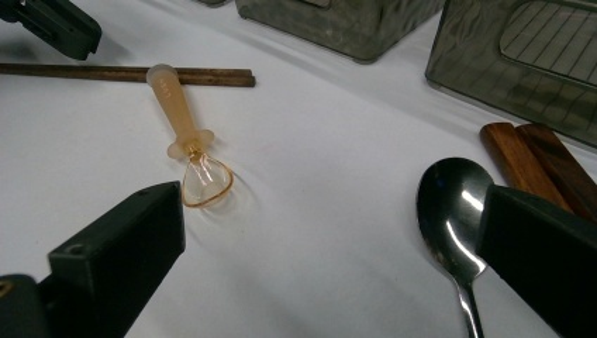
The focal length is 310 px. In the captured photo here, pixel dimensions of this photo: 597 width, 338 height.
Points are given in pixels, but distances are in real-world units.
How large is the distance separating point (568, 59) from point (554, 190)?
0.126 m

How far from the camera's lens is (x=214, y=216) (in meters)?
0.150

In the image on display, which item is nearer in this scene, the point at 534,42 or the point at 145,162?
the point at 145,162

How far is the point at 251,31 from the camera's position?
0.863 ft

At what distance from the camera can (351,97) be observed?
19.7 centimetres

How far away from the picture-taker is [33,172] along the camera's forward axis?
0.587 ft

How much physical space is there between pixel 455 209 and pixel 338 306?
0.062m

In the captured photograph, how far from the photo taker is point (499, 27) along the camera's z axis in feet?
0.496

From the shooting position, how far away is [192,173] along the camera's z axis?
6.47 inches

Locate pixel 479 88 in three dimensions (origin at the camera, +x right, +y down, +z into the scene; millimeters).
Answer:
(106, -48, 176)

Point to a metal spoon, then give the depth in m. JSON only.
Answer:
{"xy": [451, 211], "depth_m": 0.126}

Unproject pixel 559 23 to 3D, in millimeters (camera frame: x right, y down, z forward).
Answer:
(201, -112, 233)

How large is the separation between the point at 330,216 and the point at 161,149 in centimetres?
10.8

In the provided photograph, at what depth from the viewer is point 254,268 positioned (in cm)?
13.1

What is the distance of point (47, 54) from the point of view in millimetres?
271

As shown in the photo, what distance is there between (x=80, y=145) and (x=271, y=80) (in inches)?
5.06

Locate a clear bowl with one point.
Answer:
(185,133)

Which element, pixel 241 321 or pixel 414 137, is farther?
pixel 414 137
